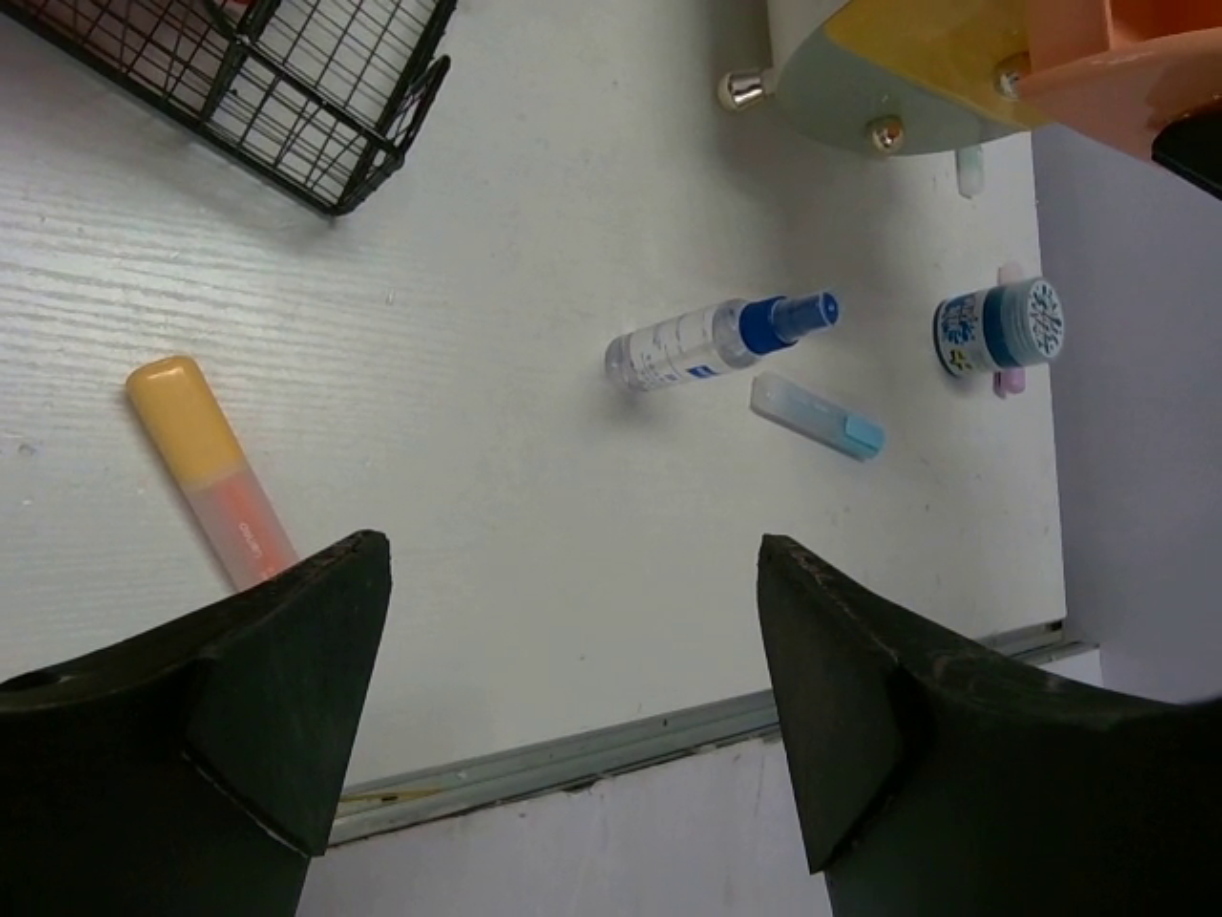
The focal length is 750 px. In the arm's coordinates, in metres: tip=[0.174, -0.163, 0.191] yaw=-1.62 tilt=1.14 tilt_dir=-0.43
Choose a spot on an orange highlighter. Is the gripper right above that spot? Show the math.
Orange highlighter: pixel (172, 396)
Spot straight below the gripper: (294, 550)
Gap right in the picture ≈ -0.049 m
Gap up in the picture ≈ 0.053 m
Picture right, in the arm's axes = (cos(yaw), sin(yaw)) = (cos(-1.62), sin(-1.62)) = (-0.049, -0.999)
Picture up, in the arm's axes = (-sin(yaw), cos(yaw)) = (0.999, -0.049)
Move = gap right * picture right + gap up * picture up = -0.049 * (-0.049, -0.999) + 0.053 * (0.999, -0.049) = (0.055, 0.046) m
Goal = tip + move = (0.174, -0.163) + (0.055, 0.046) = (0.229, -0.117) m
Length of the move = sqrt(0.055^2 + 0.046^2) = 0.072 m
Lined up (within 0.02 m)? 0.072 >= 0.02, so no
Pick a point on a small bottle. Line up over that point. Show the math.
Small bottle: pixel (711, 342)
Spot straight below the gripper: (294, 550)
Gap right in the picture ≈ 0.150 m
Gap up in the picture ≈ 0.090 m
Picture right, in the arm's axes = (cos(yaw), sin(yaw)) = (cos(-1.62), sin(-1.62)) = (-0.049, -0.999)
Picture up, in the arm's axes = (-sin(yaw), cos(yaw)) = (0.999, -0.049)
Move = gap right * picture right + gap up * picture up = 0.150 * (-0.049, -0.999) + 0.090 * (0.999, -0.049) = (0.083, -0.154) m
Goal = tip + move = (0.174, -0.163) + (0.083, -0.154) = (0.257, -0.317) m
Length of the move = sqrt(0.083^2 + (-0.154)^2) = 0.175 m
Lined up before the move (within 0.02 m)? 0.175 >= 0.02, so no
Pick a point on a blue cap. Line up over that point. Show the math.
Blue cap: pixel (774, 323)
Spot straight below the gripper: (294, 550)
Gap right in the picture ≈ 0.154 m
Gap up in the picture ≈ 0.093 m
Picture right, in the arm's axes = (cos(yaw), sin(yaw)) = (cos(-1.62), sin(-1.62)) = (-0.049, -0.999)
Picture up, in the arm's axes = (-sin(yaw), cos(yaw)) = (0.999, -0.049)
Move = gap right * picture right + gap up * picture up = 0.154 * (-0.049, -0.999) + 0.093 * (0.999, -0.049) = (0.085, -0.158) m
Goal = tip + move = (0.174, -0.163) + (0.085, -0.158) = (0.259, -0.321) m
Length of the move = sqrt(0.085^2 + (-0.158)^2) = 0.179 m
Lined up before the move (within 0.02 m)? 0.179 >= 0.02, so no
